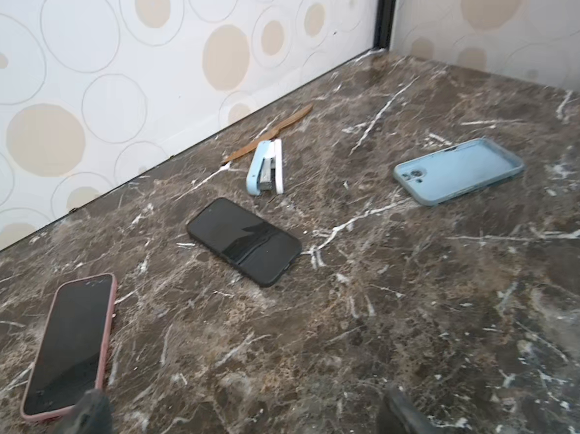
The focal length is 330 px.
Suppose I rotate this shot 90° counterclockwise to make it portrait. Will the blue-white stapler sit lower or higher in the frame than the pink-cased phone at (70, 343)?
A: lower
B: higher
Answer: B
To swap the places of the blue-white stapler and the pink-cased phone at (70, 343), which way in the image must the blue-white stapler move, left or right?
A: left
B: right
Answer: A
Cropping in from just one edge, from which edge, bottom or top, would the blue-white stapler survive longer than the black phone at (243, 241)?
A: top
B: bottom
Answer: B
